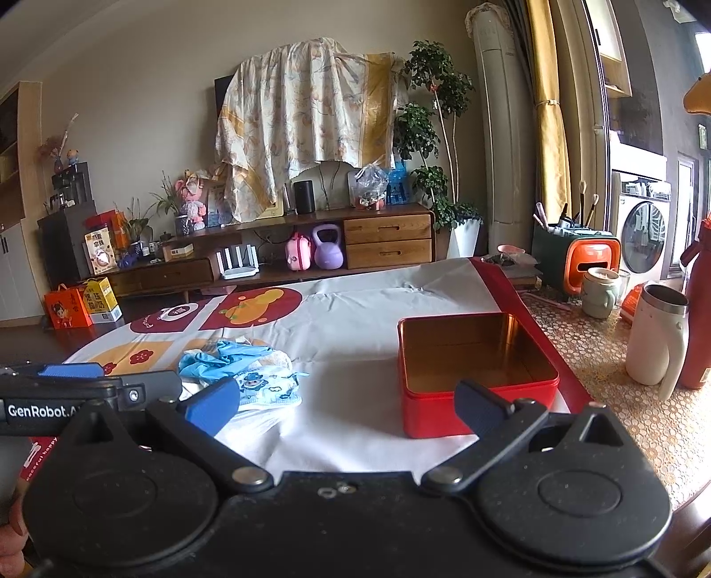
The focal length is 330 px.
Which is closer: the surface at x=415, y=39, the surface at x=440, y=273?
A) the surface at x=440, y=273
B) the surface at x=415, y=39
A

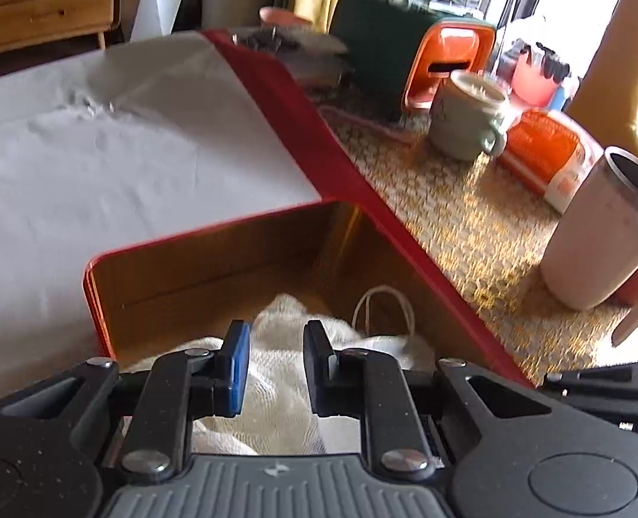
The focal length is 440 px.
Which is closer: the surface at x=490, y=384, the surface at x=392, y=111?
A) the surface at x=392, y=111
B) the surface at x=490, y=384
B

